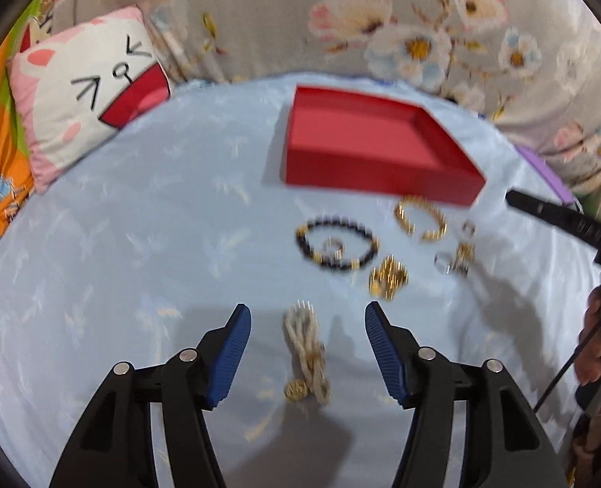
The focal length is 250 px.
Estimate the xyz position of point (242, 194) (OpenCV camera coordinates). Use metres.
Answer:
(-0.060, -0.051, 0.243)

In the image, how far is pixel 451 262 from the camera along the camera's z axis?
0.676 ft

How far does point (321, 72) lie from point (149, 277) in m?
0.566

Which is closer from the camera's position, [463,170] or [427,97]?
[463,170]

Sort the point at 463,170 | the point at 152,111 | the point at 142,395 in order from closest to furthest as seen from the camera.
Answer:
the point at 142,395, the point at 463,170, the point at 152,111

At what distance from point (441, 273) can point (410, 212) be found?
0.080m

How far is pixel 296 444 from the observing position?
0.111m

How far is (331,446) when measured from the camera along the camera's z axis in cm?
11.0

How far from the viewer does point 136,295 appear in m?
0.162

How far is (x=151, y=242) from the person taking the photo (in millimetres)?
195

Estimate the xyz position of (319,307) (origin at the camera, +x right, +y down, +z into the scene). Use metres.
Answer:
(0.013, 0.046, 0.172)

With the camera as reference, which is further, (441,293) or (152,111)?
(152,111)

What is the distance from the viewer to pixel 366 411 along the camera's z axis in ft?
0.412

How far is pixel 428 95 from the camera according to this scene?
507 mm

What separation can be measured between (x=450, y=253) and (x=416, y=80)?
1.717 ft

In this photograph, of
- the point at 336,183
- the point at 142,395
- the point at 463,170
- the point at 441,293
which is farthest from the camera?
the point at 463,170

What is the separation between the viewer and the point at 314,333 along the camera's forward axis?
0.157m

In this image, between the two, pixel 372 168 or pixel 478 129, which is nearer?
pixel 372 168

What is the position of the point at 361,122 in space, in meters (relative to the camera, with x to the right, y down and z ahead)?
(0.105, -0.212, 0.380)

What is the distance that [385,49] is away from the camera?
409 millimetres

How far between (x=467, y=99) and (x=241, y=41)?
2.014 ft

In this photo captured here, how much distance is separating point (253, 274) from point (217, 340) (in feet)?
0.333
